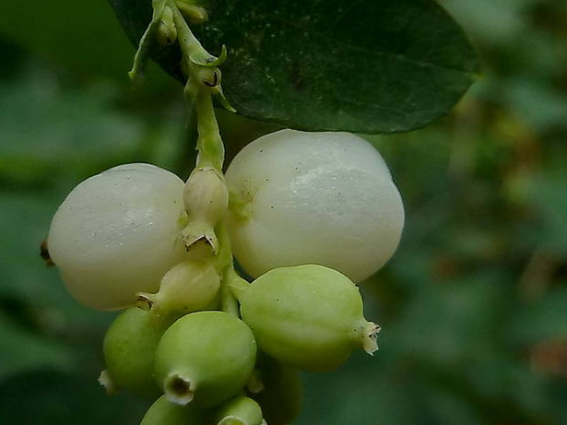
**What is the Euclidean distance between the berry cluster seen at (210, 304) and the pale green fruit seen at (313, 203)?**
About 0.9 cm.

**Looking at this photo, what's the depth of the pale green fruit seen at (313, 203)?**
About 8.9 cm.

**the berry cluster further than 20 cm from cam
Return a boolean.**
False

